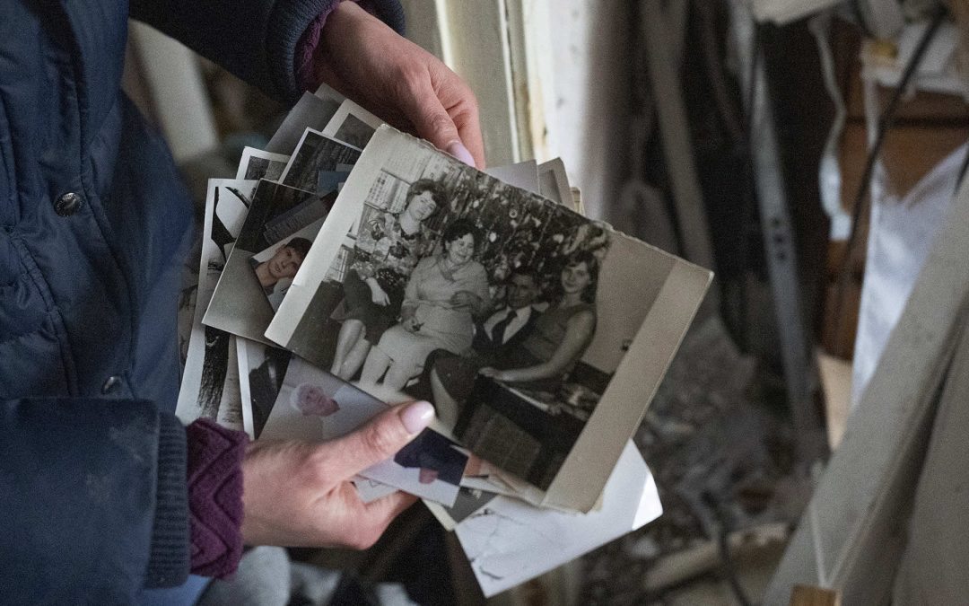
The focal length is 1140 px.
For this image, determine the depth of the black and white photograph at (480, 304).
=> Looks like 61.5 cm.
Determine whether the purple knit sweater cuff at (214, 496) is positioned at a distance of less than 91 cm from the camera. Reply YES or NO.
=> YES
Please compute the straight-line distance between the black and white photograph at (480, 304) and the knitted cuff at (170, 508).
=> That's roughly 19.2 cm.
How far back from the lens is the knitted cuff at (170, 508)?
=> The camera is 58.0 cm from the knitted cuff at (170, 508).
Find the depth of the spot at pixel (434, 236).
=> About 61.8 cm from the camera.
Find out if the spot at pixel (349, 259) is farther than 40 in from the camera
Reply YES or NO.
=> NO
